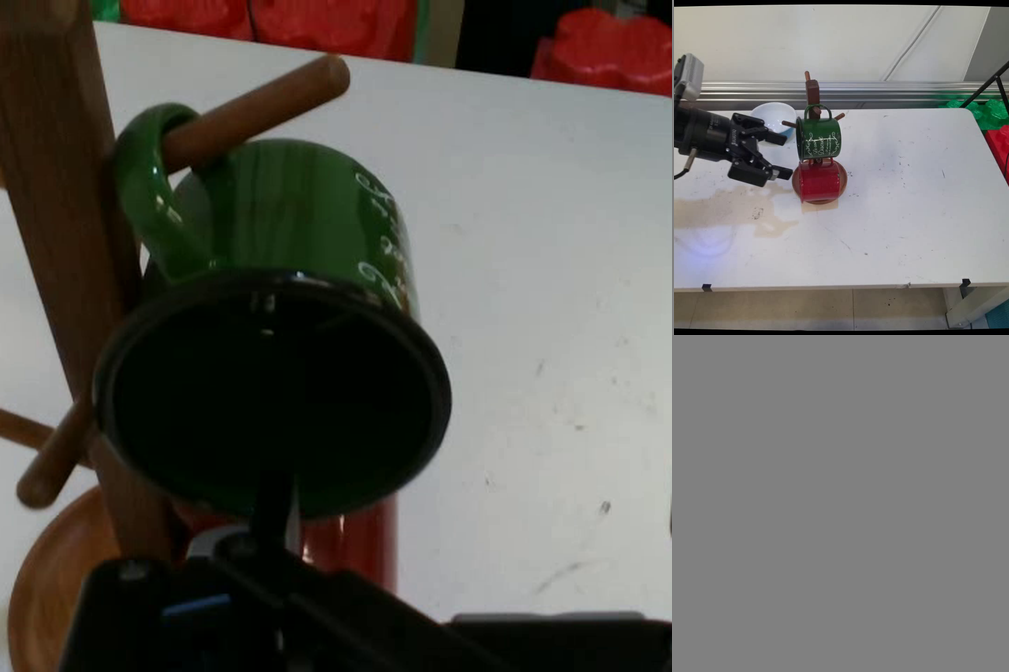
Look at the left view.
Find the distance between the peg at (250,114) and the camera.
7 inches.
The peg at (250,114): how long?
close to 2 inches
